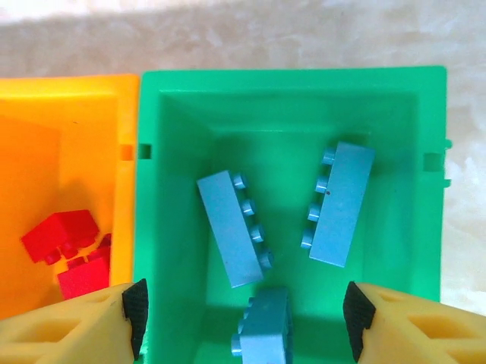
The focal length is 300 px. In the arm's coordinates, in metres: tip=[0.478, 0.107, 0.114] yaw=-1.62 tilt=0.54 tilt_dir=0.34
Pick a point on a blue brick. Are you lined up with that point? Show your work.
Blue brick: pixel (262, 341)
Spot straight below the gripper: (276, 249)
Error right in the picture ≈ 0.000 m
Error up in the picture ≈ -0.032 m
Picture right, in the arm's axes = (cos(yaw), sin(yaw)) = (cos(-1.62), sin(-1.62)) = (-0.049, -0.999)
Picture up, in the arm's axes = (-sin(yaw), cos(yaw)) = (0.999, -0.049)
Move = error right * picture right + error up * picture up = 0.000 * (-0.049, -0.999) + (-0.032) * (0.999, -0.049) = (-0.032, 0.002) m
New position = tip + move = (0.478, 0.107) + (-0.032, 0.002) = (0.446, 0.109) m
Distance to move = sqrt((-0.032)^2 + 0.002^2) = 0.032 m
Lined up (within 0.02 m)? 0.032 >= 0.02, so no
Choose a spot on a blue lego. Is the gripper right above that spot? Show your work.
Blue lego: pixel (350, 161)
Spot straight below the gripper: (276, 249)
Error right in the picture ≈ 0.042 m
Error up in the picture ≈ 0.049 m
Picture right, in the arm's axes = (cos(yaw), sin(yaw)) = (cos(-1.62), sin(-1.62)) = (-0.049, -0.999)
Picture up, in the arm's axes = (-sin(yaw), cos(yaw)) = (0.999, -0.049)
Move = error right * picture right + error up * picture up = 0.042 * (-0.049, -0.999) + 0.049 * (0.999, -0.049) = (0.047, -0.044) m
New position = tip + move = (0.478, 0.107) + (0.047, -0.044) = (0.525, 0.063) m
Distance to move = sqrt(0.047^2 + (-0.044)^2) = 0.064 m
Lined up (within 0.02 m)? 0.064 >= 0.02, so no
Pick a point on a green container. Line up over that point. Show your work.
Green container: pixel (262, 124)
Spot straight below the gripper: (276, 249)
Error right in the picture ≈ -0.006 m
Error up in the picture ≈ 0.074 m
Picture right, in the arm's axes = (cos(yaw), sin(yaw)) = (cos(-1.62), sin(-1.62)) = (-0.049, -0.999)
Picture up, in the arm's axes = (-sin(yaw), cos(yaw)) = (0.999, -0.049)
Move = error right * picture right + error up * picture up = -0.006 * (-0.049, -0.999) + 0.074 * (0.999, -0.049) = (0.074, 0.002) m
New position = tip + move = (0.478, 0.107) + (0.074, 0.002) = (0.552, 0.109) m
Distance to move = sqrt(0.074^2 + 0.002^2) = 0.074 m
Lined up already (within 0.02 m)? 0.074 >= 0.02, so no
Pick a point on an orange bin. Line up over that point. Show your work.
Orange bin: pixel (68, 129)
Spot straight below the gripper: (276, 249)
Error right in the picture ≈ -0.149 m
Error up in the picture ≈ 0.082 m
Picture right, in the arm's axes = (cos(yaw), sin(yaw)) = (cos(-1.62), sin(-1.62)) = (-0.049, -0.999)
Picture up, in the arm's axes = (-sin(yaw), cos(yaw)) = (0.999, -0.049)
Move = error right * picture right + error up * picture up = -0.149 * (-0.049, -0.999) + 0.082 * (0.999, -0.049) = (0.089, 0.145) m
New position = tip + move = (0.478, 0.107) + (0.089, 0.145) = (0.567, 0.252) m
Distance to move = sqrt(0.089^2 + 0.145^2) = 0.170 m
Lined up already (within 0.02 m)? 0.170 >= 0.02, so no
